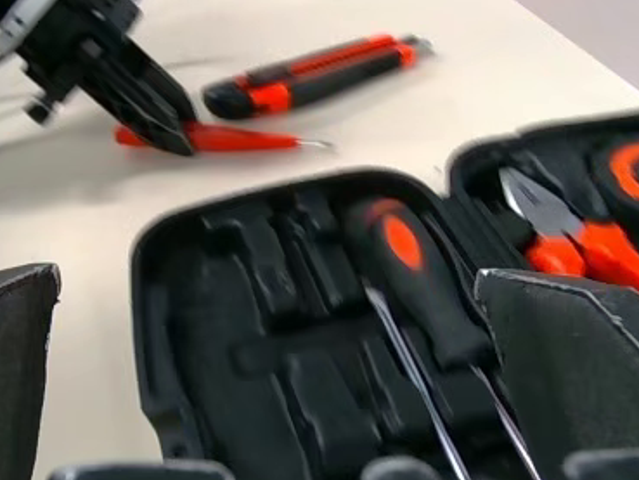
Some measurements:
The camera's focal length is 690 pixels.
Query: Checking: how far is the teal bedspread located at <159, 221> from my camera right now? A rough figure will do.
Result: Not in view.
Query: Give a pixel on a screwdriver, and its distance along the optical axis in inches.
Result: <416, 288>, 11 inches
